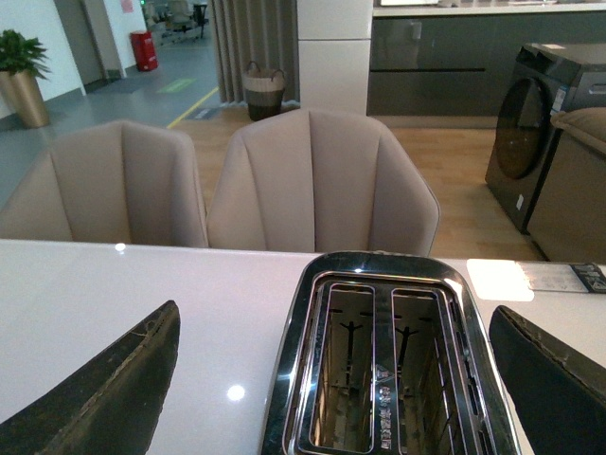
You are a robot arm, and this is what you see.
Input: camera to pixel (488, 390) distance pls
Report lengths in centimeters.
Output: 24.4 centimeters
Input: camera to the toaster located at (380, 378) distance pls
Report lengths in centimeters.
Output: 25.5 centimeters
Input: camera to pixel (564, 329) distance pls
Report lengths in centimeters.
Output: 53.8 centimeters
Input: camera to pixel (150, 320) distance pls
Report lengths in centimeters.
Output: 8.7 centimeters
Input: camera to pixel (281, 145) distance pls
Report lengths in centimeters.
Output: 83.8 centimeters
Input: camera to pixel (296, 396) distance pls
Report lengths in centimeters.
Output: 24.8 centimeters
